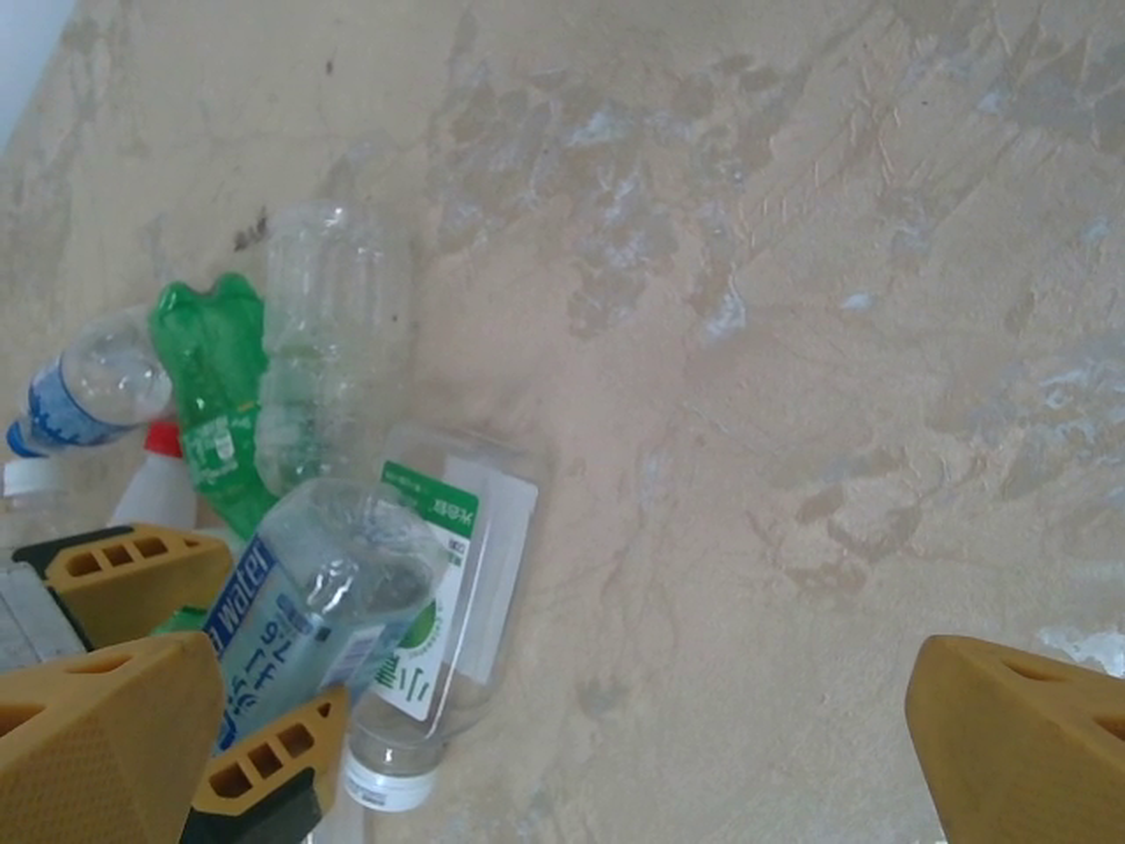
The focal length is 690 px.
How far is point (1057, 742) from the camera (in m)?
0.067
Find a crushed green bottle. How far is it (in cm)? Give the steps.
Position in the image: (213, 378)
Opposite edges: (204, 292), (220, 515)
Span in the image = √((220 − 204)² + (515 − 292)²) = 224 px
Physical span ≈ 11.1 cm
Distance from the camera = focal length × physical span ÷ span in the image = 690 × 11.1 ÷ 224 = 34.2 cm
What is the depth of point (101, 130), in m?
0.465
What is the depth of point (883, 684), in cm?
23.6
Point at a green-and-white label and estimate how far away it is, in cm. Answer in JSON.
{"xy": [459, 563], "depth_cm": 26.8}
